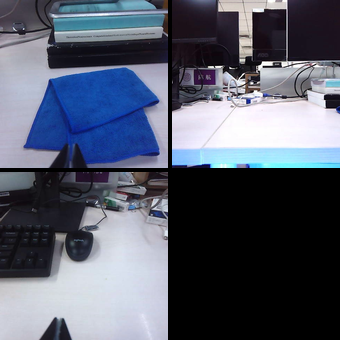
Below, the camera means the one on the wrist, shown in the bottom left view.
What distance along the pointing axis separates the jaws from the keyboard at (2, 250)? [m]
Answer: The keyboard at (2, 250): 0.203 m.
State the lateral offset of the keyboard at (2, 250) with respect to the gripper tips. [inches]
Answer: 5.0 in left, roughly.
